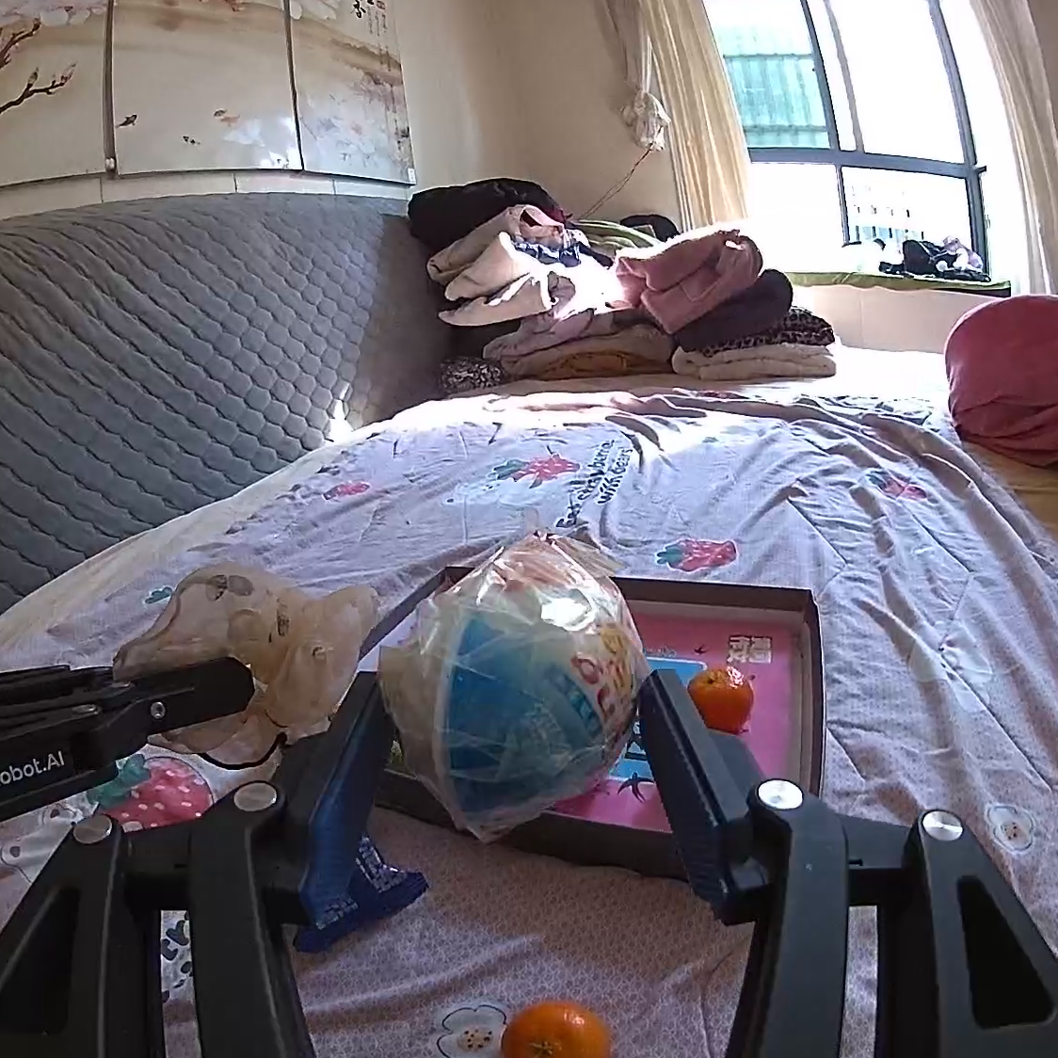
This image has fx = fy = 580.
Input: to bring the grey padded headboard at (104, 370) to the plastic-wrapped round snack pack, closer to camera or farther from camera?
Output: Closer.
Input: Left or right: which way does the grey padded headboard at (104, 370) travel to reach the orange at (721, 693) in this shot?
Output: Right.
Input: To get to the grey padded headboard at (104, 370), must the plastic-wrapped round snack pack move right or left in the picture?
Output: Left.
